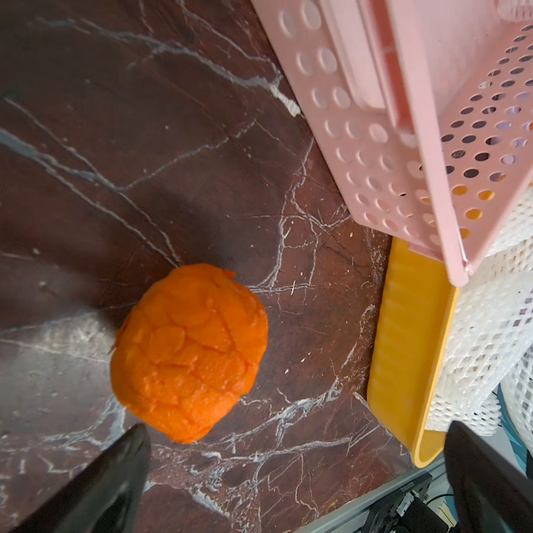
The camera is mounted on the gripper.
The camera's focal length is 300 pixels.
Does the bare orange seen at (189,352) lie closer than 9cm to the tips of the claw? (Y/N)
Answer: Y.
